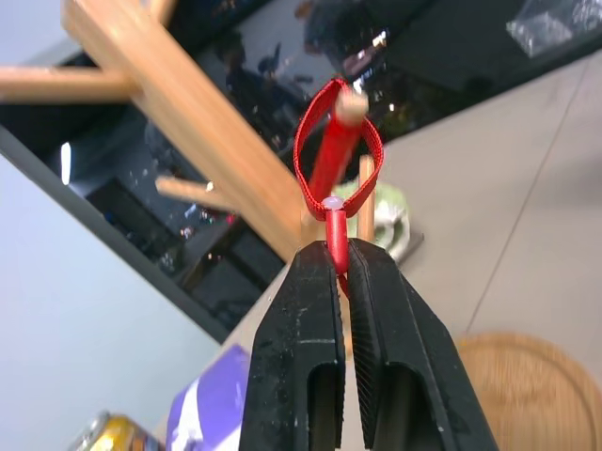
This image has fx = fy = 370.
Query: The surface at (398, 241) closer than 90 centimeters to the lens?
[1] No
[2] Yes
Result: 2
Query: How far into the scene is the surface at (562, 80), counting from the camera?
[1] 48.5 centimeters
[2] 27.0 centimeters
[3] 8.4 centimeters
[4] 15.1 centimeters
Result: 1
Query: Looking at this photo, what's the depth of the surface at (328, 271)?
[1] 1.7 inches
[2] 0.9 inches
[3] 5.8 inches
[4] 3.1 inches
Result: 4
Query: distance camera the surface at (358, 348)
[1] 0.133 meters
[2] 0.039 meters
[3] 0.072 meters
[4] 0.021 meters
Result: 3
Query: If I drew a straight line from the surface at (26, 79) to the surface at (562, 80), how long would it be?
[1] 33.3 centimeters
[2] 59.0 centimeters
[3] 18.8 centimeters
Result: 2
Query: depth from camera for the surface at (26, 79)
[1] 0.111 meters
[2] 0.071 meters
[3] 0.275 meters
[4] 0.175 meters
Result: 1
